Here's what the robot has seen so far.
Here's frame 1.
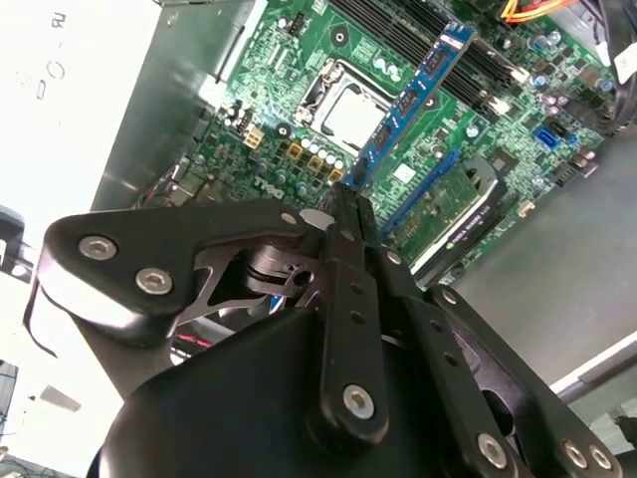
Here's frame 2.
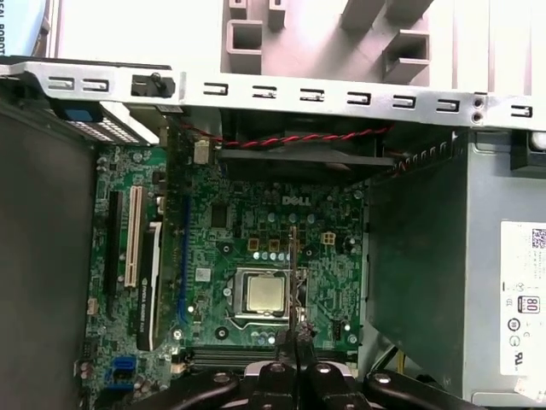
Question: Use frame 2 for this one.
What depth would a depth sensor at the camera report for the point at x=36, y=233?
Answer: about 22.3 centimeters

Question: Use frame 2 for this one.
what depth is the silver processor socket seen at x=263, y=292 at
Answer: about 30.0 centimeters

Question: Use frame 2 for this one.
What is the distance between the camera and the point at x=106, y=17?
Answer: about 32.1 centimeters

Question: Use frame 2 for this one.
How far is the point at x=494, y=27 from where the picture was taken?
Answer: about 34.4 centimeters

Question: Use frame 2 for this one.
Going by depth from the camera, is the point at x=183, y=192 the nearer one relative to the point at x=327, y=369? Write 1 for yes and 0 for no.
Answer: 0

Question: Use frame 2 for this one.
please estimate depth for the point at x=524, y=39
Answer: about 34.5 centimeters

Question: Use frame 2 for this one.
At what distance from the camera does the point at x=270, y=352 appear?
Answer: about 30.2 centimeters

